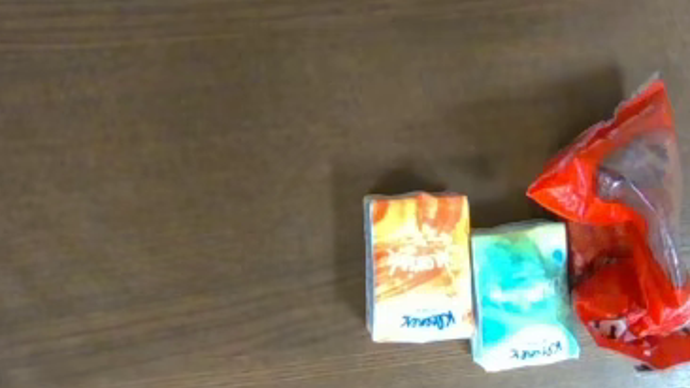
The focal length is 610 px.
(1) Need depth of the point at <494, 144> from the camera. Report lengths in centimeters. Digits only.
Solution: 34
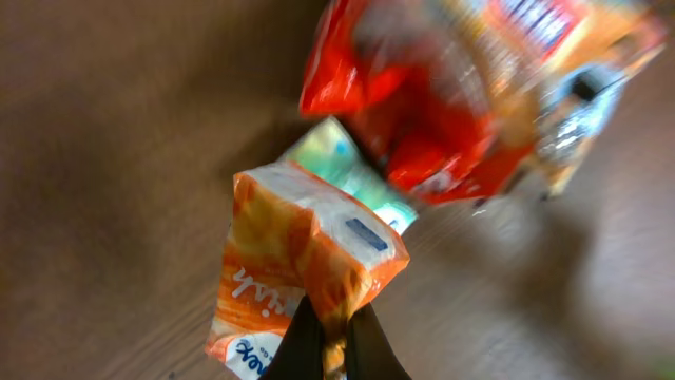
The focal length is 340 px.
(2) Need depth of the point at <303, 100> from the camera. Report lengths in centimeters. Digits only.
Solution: 17
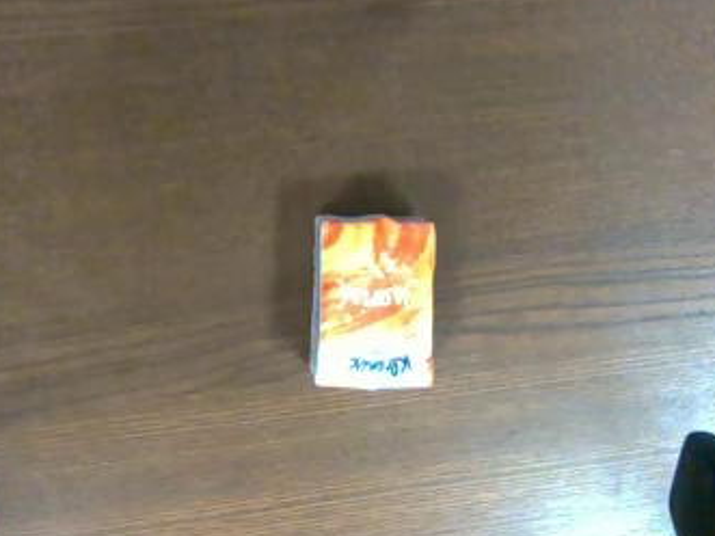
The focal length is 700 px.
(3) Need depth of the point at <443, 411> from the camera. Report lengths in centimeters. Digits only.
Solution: 35
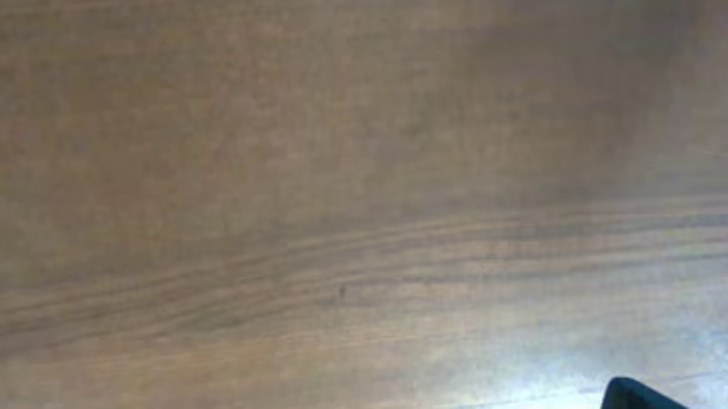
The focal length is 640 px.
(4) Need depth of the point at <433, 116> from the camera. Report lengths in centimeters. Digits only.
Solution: 35
